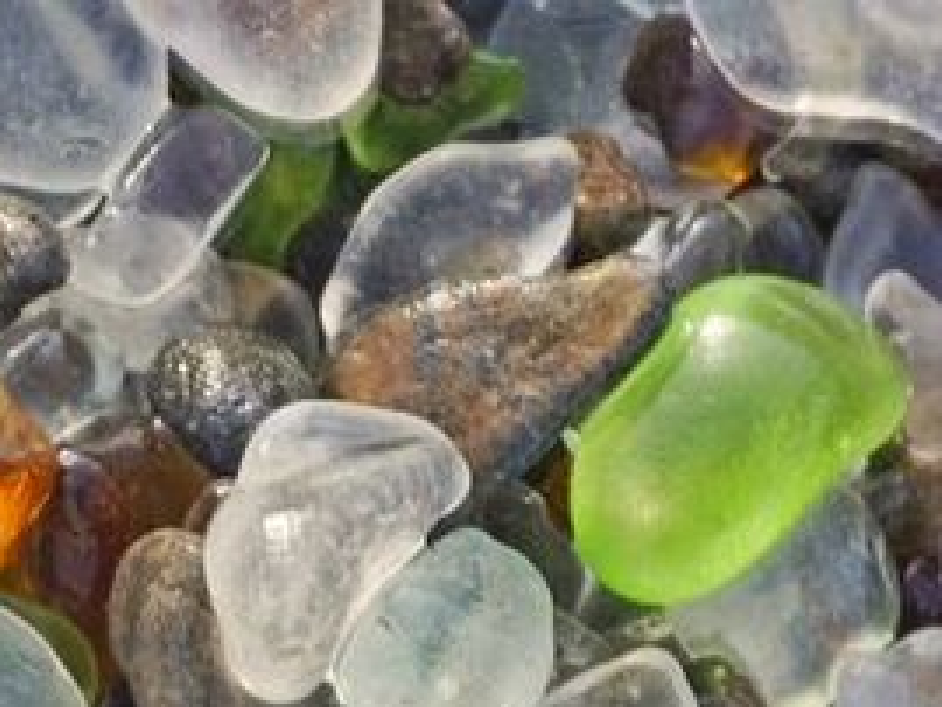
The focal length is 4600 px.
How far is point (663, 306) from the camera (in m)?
0.229
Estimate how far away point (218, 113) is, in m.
0.234
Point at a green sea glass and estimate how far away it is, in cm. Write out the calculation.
Pixel: (730, 435)
Opposite edges: (590, 568), (856, 316)
Apparent size = √((856 - 590)² + (568 - 316)²) = 366 px
Physical size ≈ 1.8 cm
Distance from the camera = focal length × physical size / apparent size = 4600 × 1.8 / 366 = 22.6 cm
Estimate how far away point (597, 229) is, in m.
0.237
